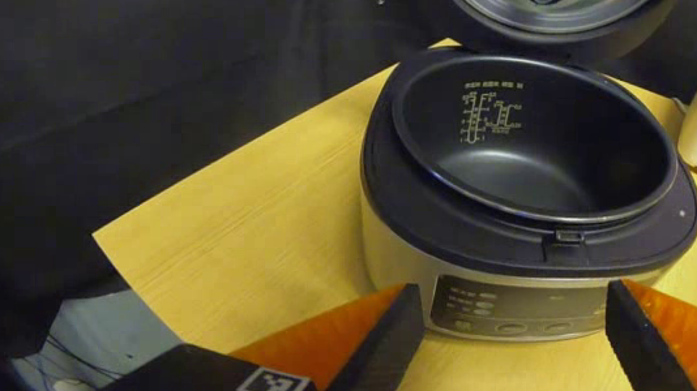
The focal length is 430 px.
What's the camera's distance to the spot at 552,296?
approximately 0.201m
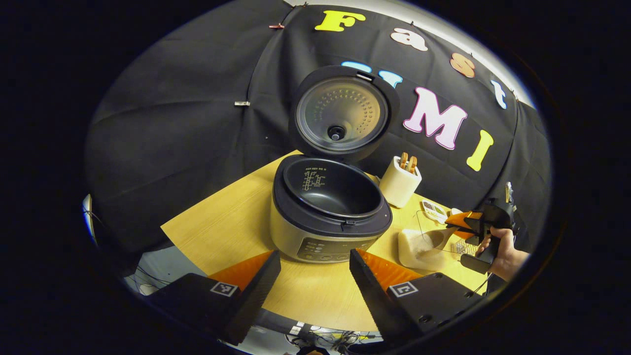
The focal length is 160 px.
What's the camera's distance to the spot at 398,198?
approximately 0.546m
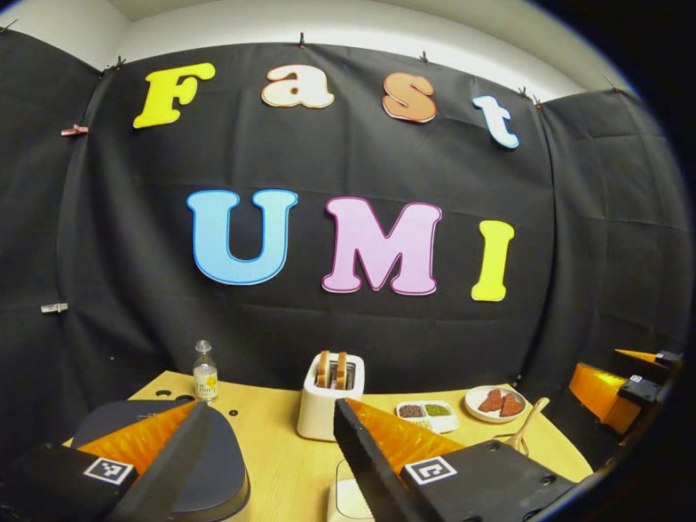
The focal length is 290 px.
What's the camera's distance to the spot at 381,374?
approximately 0.821m
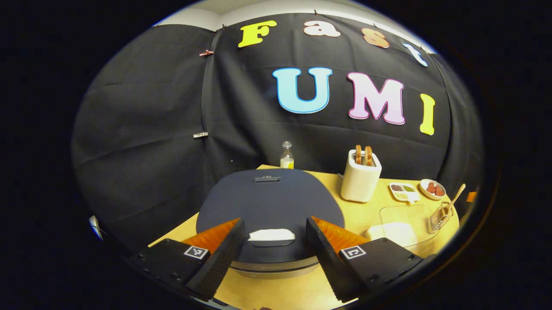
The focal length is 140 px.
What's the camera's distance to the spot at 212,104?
approximately 0.806m
